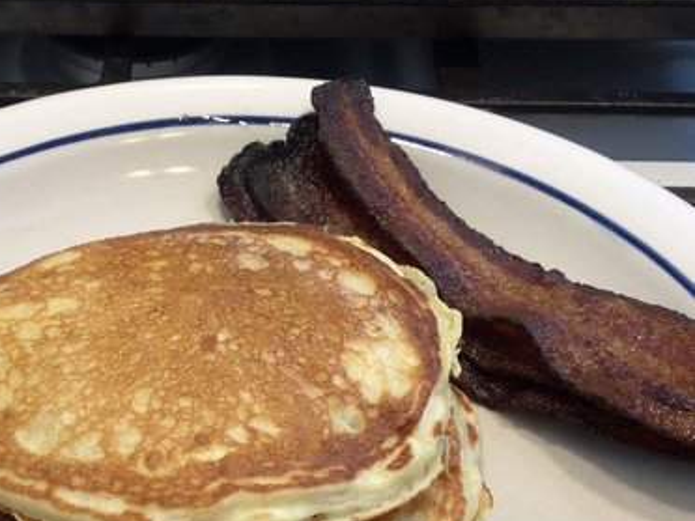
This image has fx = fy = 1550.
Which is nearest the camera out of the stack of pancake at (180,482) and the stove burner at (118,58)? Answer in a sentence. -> The nearer to the camera, of the stack of pancake at (180,482) and the stove burner at (118,58), is the stack of pancake.
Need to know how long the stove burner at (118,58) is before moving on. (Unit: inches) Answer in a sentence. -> The estimated length of the stove burner at (118,58) is 3.0in.
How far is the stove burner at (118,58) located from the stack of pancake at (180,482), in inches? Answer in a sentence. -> The direct distance between the stove burner at (118,58) and the stack of pancake at (180,482) works out to 9.5in.
